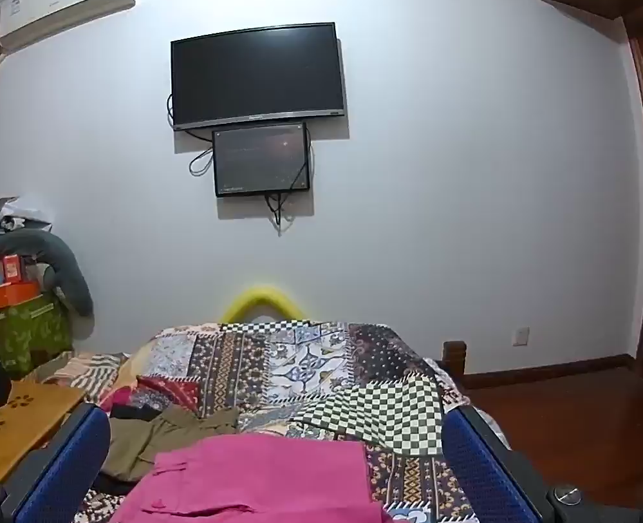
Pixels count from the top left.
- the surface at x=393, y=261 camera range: 173.4 centimeters.
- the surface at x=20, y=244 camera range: 143.0 centimeters.
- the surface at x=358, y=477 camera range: 50.5 centimeters.
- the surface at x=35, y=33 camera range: 147.6 centimeters.
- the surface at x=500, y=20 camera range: 157.2 centimeters.
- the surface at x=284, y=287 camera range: 173.6 centimeters.
